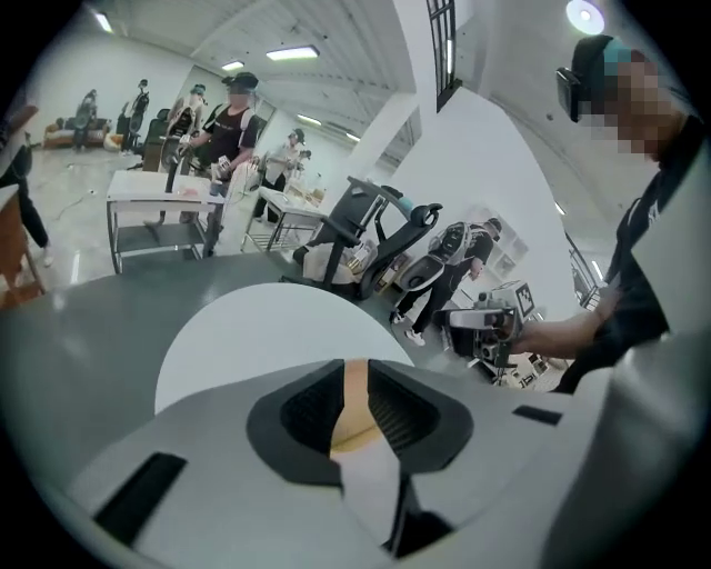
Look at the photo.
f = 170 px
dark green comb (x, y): Not in view.
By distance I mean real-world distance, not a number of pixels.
point (249, 285) → point (372, 323) length: 1.05 metres.
